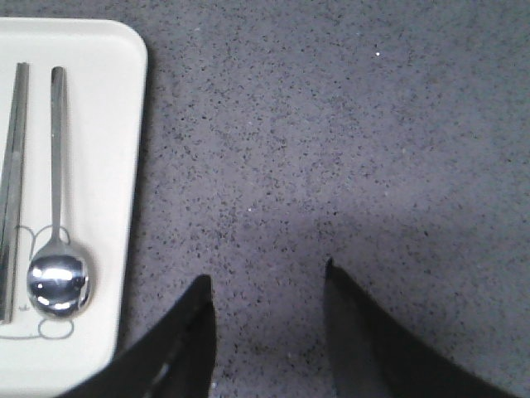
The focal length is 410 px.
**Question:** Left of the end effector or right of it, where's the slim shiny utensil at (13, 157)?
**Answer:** Left.

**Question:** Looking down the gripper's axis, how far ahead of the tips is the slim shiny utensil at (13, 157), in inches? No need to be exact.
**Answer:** Approximately 7 inches.

